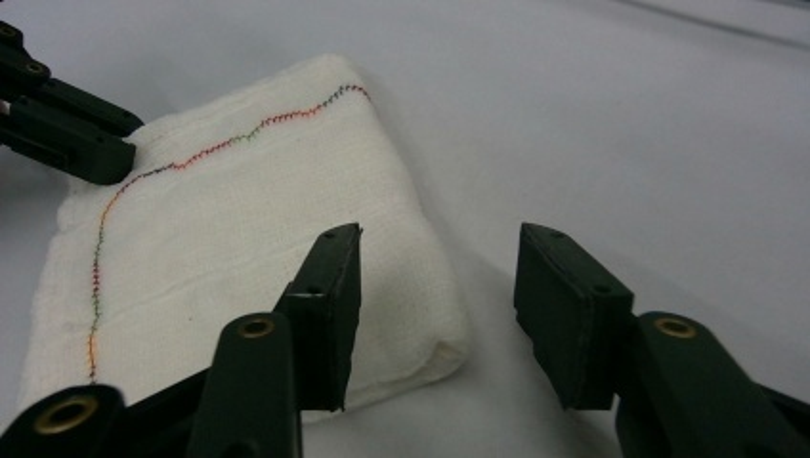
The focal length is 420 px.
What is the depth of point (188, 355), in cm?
11.0
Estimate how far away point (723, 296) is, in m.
0.11
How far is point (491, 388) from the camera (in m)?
0.11
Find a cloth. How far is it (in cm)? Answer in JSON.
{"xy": [266, 166], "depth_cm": 15.0}
